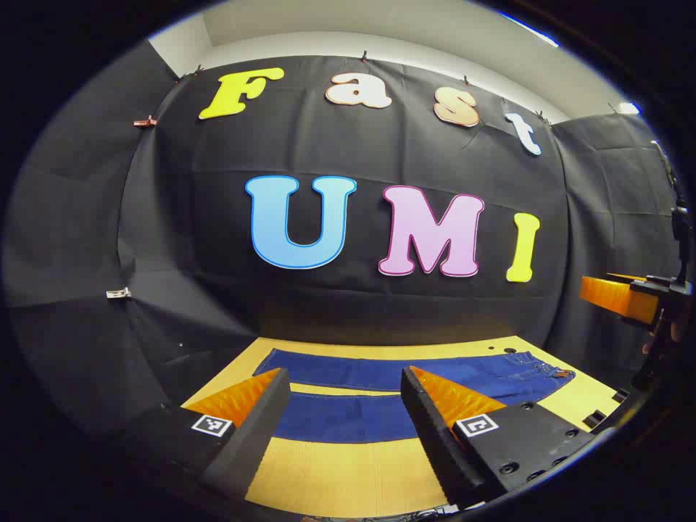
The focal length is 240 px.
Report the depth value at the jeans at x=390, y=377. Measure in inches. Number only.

24

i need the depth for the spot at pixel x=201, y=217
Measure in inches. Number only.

26

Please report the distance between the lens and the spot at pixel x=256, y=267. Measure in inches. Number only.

28

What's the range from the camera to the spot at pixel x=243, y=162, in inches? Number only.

25

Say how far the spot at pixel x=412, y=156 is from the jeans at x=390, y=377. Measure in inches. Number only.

32

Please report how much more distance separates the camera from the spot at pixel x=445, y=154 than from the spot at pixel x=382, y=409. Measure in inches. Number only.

9

